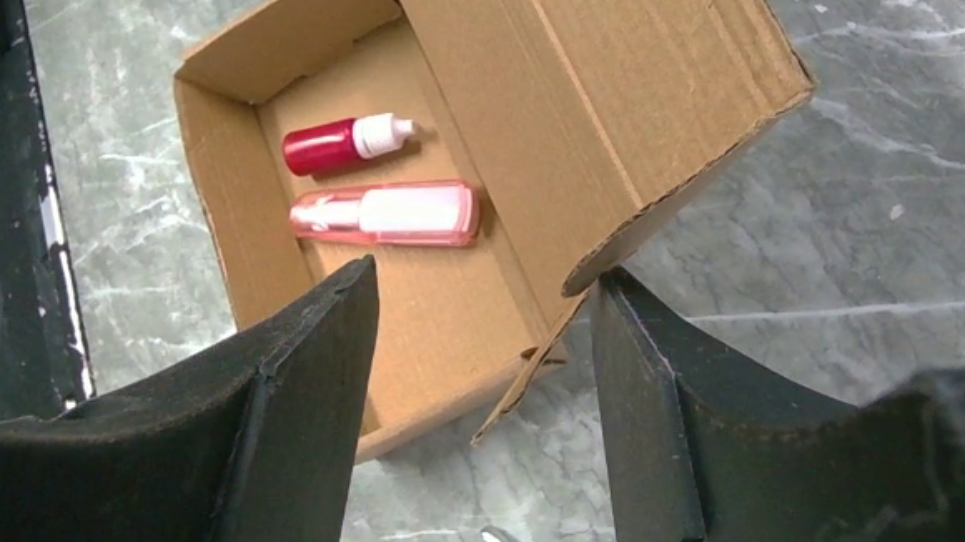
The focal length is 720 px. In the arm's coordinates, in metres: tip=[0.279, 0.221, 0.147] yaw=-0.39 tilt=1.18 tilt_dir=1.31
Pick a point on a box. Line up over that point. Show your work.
Box: at (481, 52)
Spot straight below the gripper: (606, 337)
Offset right in the picture ~ -0.020 m
Offset up in the picture ~ 0.078 m
Picture right, in the arm's axes = (cos(yaw), sin(yaw)) = (cos(-0.39), sin(-0.39)) = (0.925, -0.380)
Picture up, in the arm's axes = (-sin(yaw), cos(yaw)) = (0.380, 0.925)
Move = offset right * picture right + offset up * picture up = -0.020 * (0.925, -0.380) + 0.078 * (0.380, 0.925) = (0.011, 0.080) m
Target = tip + move = (0.279, 0.221) + (0.011, 0.080) = (0.290, 0.301) m
Length of the move = sqrt(0.011**2 + 0.080**2) = 0.081 m
Lined up already (within 0.02 m)? 0.081 >= 0.02, so no
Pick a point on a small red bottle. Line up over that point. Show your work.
Small red bottle: at (330, 147)
Spot straight below the gripper: (606, 337)
Offset right in the picture ~ -0.113 m
Offset up in the picture ~ 0.080 m
Picture right, in the arm's axes = (cos(yaw), sin(yaw)) = (cos(-0.39), sin(-0.39)) = (0.925, -0.380)
Picture up, in the arm's axes = (-sin(yaw), cos(yaw)) = (0.380, 0.925)
Move = offset right * picture right + offset up * picture up = -0.113 * (0.925, -0.380) + 0.080 * (0.380, 0.925) = (-0.074, 0.117) m
Target = tip + move = (0.279, 0.221) + (-0.074, 0.117) = (0.205, 0.338) m
Length of the move = sqrt((-0.074)**2 + 0.117**2) = 0.138 m
Lined up already (within 0.02 m)? 0.138 >= 0.02, so no
